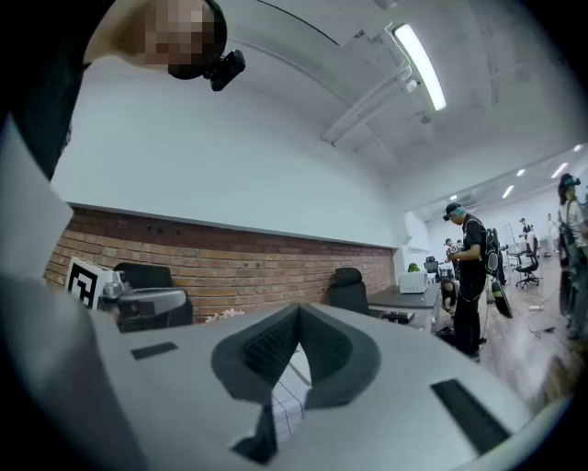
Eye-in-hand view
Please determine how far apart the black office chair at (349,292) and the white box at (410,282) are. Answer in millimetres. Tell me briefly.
They're about 883 millimeters apart.

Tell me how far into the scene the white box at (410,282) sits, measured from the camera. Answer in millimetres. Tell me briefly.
About 1376 millimeters.

